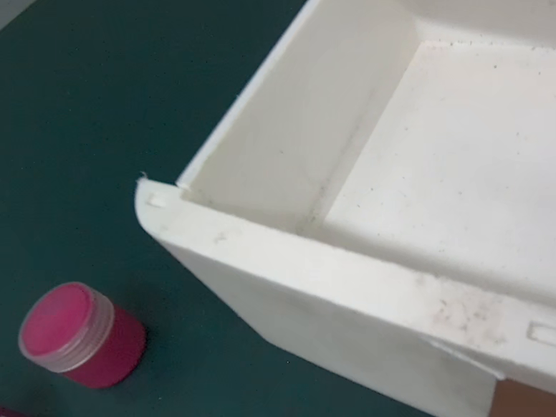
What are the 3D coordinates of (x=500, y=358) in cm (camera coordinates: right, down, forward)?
(4.7, 2.9, 9.2)

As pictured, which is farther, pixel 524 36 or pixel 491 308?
pixel 524 36

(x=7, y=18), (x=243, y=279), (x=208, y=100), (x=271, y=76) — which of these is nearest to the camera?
(x=243, y=279)

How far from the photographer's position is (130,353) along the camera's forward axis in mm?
228

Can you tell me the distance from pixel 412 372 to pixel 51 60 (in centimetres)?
42.0

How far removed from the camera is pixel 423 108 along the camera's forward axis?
236mm

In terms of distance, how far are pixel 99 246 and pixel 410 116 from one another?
0.600 ft

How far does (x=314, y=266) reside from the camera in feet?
0.409

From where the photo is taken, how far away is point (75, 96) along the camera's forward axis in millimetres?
410

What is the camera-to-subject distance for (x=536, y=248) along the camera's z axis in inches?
6.88

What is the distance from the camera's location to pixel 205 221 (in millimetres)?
149

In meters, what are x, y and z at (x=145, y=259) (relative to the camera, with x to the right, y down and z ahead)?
(-0.066, 0.027, 0.273)

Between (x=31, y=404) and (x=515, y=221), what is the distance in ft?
0.761

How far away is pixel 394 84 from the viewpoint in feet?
0.817

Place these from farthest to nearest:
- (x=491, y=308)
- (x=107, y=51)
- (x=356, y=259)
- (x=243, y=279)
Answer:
(x=107, y=51), (x=243, y=279), (x=356, y=259), (x=491, y=308)

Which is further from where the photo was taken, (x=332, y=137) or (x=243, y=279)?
(x=332, y=137)

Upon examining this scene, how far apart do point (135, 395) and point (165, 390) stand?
15 mm

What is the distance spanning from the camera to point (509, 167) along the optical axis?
201 mm

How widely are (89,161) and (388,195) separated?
21.4cm

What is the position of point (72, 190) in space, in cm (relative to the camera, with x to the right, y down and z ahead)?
(-12.2, -0.7, 33.8)

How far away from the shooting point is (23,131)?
40.6 centimetres

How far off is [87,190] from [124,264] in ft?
0.241

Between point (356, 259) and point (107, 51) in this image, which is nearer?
point (356, 259)
